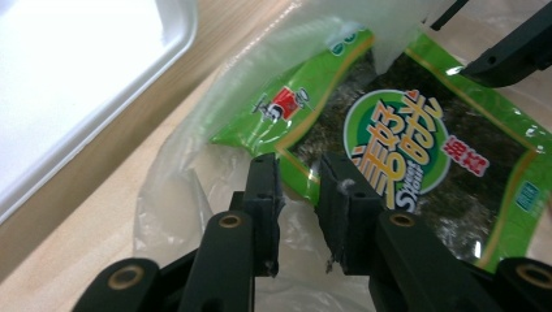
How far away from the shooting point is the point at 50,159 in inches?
5.13

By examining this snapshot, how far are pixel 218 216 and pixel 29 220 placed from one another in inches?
4.38

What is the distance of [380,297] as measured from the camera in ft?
0.220

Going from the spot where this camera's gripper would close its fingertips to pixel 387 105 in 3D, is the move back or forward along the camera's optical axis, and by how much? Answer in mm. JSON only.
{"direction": "forward", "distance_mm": 25}

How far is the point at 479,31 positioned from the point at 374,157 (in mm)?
116

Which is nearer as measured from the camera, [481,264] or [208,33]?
[481,264]

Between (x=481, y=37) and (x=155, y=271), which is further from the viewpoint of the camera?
(x=481, y=37)

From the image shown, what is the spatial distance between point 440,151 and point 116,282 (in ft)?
0.459

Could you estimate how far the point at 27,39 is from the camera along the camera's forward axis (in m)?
0.144

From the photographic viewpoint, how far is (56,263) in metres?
0.123

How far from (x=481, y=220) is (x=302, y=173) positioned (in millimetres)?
90

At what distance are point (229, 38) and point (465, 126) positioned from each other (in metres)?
0.131

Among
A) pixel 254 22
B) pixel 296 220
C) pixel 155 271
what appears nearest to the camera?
pixel 155 271

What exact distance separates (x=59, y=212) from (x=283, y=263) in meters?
0.104

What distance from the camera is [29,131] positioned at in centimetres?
13.3

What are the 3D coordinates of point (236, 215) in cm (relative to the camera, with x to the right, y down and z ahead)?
(-1.0, 1.5, 7.0)

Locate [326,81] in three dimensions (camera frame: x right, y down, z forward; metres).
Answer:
(0.024, -0.036, 0.135)

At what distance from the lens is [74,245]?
0.125 meters

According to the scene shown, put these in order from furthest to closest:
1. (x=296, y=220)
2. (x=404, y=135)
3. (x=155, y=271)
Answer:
(x=404, y=135) → (x=296, y=220) → (x=155, y=271)

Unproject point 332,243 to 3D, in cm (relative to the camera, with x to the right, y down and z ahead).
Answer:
(1.7, 2.6, 8.5)

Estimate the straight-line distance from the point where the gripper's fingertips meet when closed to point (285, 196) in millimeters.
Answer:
12

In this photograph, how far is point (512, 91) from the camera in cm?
16.0

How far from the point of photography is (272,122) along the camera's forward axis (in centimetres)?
10.9

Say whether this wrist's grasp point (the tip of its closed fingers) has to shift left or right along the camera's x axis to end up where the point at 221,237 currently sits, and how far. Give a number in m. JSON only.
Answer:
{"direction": "left", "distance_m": 0.022}

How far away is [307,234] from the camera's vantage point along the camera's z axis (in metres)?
0.112

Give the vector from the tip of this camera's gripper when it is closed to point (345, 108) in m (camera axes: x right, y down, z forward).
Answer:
(0.024, -0.030, 0.021)

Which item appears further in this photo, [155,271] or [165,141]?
[165,141]
